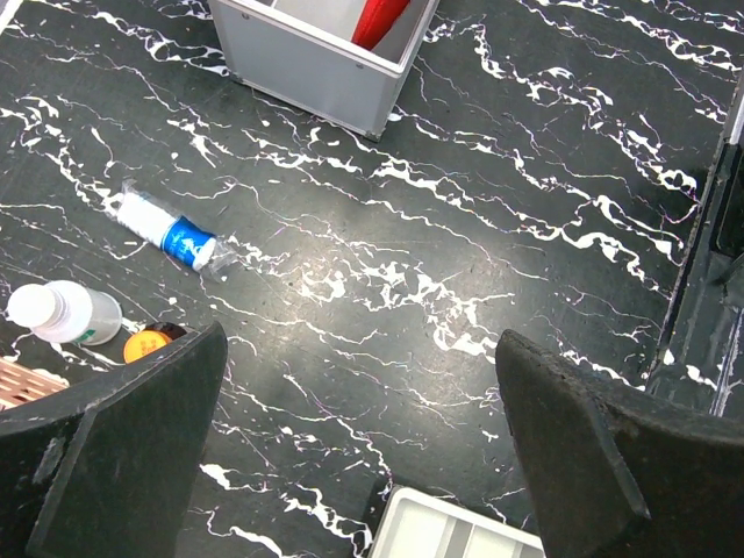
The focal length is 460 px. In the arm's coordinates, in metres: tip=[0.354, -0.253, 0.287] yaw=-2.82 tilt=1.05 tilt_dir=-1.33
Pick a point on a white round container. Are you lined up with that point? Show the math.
White round container: pixel (63, 313)
Going straight down, the gripper lands at: (321, 355)
Gap right in the picture ~ -0.183 m
Gap up in the picture ~ 0.025 m
Picture right, in the arm's axes = (cos(yaw), sin(yaw)) = (cos(-2.82), sin(-2.82)) = (-0.949, -0.316)
Picture up, in the arm's axes = (-sin(yaw), cos(yaw)) = (0.316, -0.949)
Move = gap right * picture right + gap up * picture up = -0.183 * (-0.949, -0.316) + 0.025 * (0.316, -0.949) = (0.182, 0.034) m
New position = tip + move = (0.354, -0.253) + (0.182, 0.034) = (0.536, -0.219) m
Length of the move = sqrt(0.182**2 + 0.034**2) = 0.185 m
Lined up (within 0.02 m)? 0.185 >= 0.02, so no
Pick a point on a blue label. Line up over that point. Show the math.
Blue label: pixel (184, 238)
Going straight down, the gripper lands at: (321, 355)
Gap right in the picture ~ -0.120 m
Gap up in the picture ~ 0.096 m
Picture right, in the arm's axes = (cos(yaw), sin(yaw)) = (cos(-2.82), sin(-2.82)) = (-0.949, -0.316)
Picture up, in the arm's axes = (-sin(yaw), cos(yaw)) = (0.316, -0.949)
Move = gap right * picture right + gap up * picture up = -0.120 * (-0.949, -0.316) + 0.096 * (0.316, -0.949) = (0.144, -0.053) m
New position = tip + move = (0.354, -0.253) + (0.144, -0.053) = (0.498, -0.306) m
Length of the move = sqrt(0.144**2 + (-0.053)**2) = 0.153 m
Lined up already (within 0.02 m)? 0.153 >= 0.02, so no
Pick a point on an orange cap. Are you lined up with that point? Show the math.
Orange cap: pixel (145, 342)
Going straight down, the gripper lands at: (321, 355)
Gap right in the picture ~ -0.122 m
Gap up in the picture ~ 0.006 m
Picture right, in the arm's axes = (cos(yaw), sin(yaw)) = (cos(-2.82), sin(-2.82)) = (-0.949, -0.316)
Picture up, in the arm's axes = (-sin(yaw), cos(yaw)) = (0.316, -0.949)
Move = gap right * picture right + gap up * picture up = -0.122 * (-0.949, -0.316) + 0.006 * (0.316, -0.949) = (0.118, 0.033) m
New position = tip + move = (0.354, -0.253) + (0.118, 0.033) = (0.472, -0.220) m
Length of the move = sqrt(0.118**2 + 0.033**2) = 0.123 m
Lined up (within 0.02 m)? 0.123 >= 0.02, so no
